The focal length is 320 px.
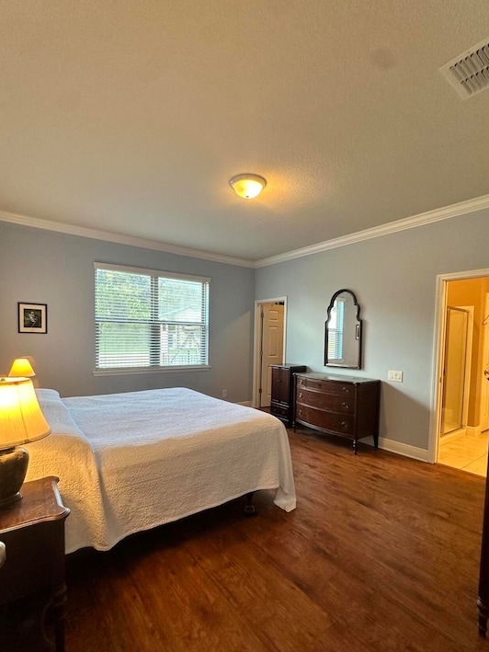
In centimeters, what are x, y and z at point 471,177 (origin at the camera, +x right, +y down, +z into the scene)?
(193, -124, 285)

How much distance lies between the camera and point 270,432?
2478 millimetres

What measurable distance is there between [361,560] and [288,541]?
0.48m

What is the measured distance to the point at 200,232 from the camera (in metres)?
4.40

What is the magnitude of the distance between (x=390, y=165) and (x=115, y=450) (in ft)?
9.42

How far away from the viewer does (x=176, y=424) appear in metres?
2.43

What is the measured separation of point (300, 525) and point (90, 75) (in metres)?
3.10

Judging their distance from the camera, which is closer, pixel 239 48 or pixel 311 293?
pixel 239 48

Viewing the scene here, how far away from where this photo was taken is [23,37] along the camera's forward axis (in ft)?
5.51

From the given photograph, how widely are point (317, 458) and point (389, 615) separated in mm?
2109

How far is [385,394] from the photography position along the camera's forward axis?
3.97 metres

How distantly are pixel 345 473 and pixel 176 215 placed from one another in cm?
335

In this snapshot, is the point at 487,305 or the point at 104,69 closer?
the point at 104,69

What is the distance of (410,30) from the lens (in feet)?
5.14

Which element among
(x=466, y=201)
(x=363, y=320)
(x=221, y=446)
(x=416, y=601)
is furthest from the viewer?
(x=363, y=320)

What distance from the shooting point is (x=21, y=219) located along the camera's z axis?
158 inches

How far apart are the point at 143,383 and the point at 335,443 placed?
2.89 m

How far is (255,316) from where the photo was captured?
20.0ft

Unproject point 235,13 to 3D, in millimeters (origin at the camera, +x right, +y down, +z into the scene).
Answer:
(-36, -1344, 1527)

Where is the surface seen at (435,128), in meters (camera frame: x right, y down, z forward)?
(1.24, -1.27, 2.20)

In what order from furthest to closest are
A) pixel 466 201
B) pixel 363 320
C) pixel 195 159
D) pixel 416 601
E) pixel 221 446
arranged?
pixel 363 320 → pixel 466 201 → pixel 195 159 → pixel 221 446 → pixel 416 601

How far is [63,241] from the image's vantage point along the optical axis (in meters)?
4.30

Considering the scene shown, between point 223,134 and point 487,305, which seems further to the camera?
point 487,305
